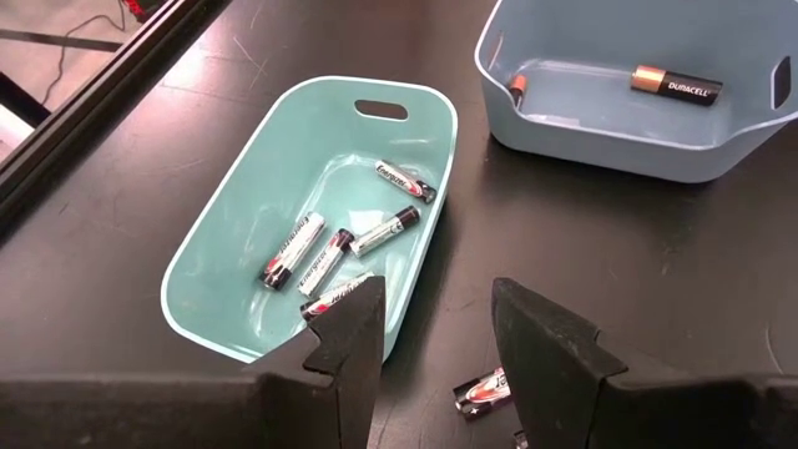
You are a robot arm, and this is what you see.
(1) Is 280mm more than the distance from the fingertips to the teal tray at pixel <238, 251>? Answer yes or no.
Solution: Yes.
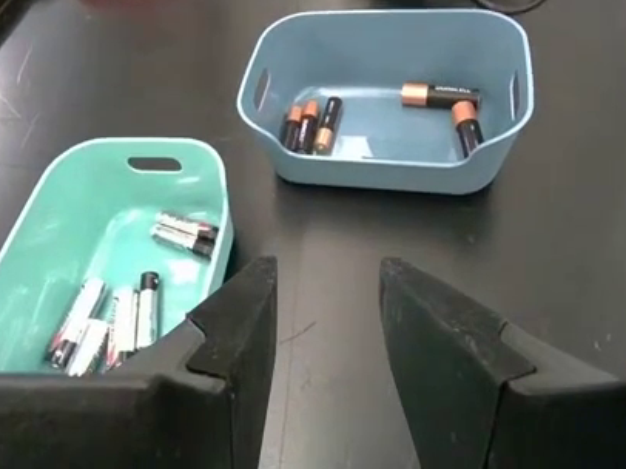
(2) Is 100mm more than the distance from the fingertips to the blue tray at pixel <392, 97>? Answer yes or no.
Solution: No.
